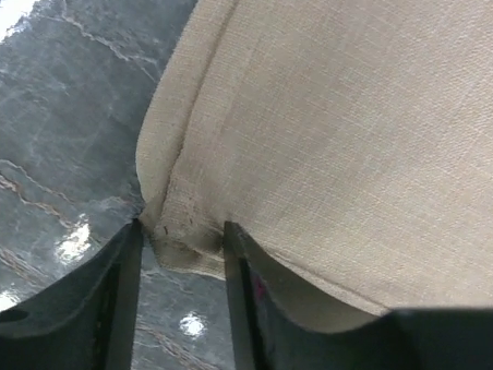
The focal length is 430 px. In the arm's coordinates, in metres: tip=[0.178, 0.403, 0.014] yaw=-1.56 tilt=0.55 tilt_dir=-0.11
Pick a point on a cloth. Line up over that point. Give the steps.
Cloth: pixel (343, 110)
Where the gripper would land: (180, 228)
Gap right in the image: about 0.054 m
Gap up in the image: about 0.041 m
Image right, in the arm's axes = (cos(yaw), sin(yaw)) = (cos(-1.56), sin(-1.56)) = (0.011, -1.000)
Image up, in the arm's axes = (-sin(yaw), cos(yaw)) = (1.000, 0.011)
Move = gap right * image right + gap up * image up = 0.054 * (0.011, -1.000) + 0.041 * (1.000, 0.011) = (0.042, -0.054) m
Target = tip + move = (0.178, 0.403) + (0.042, -0.054) = (0.220, 0.349) m
Length of the move = sqrt(0.042^2 + (-0.054)^2) = 0.068 m
Lined up before the move (within 0.02 m)? 0.068 >= 0.02, so no
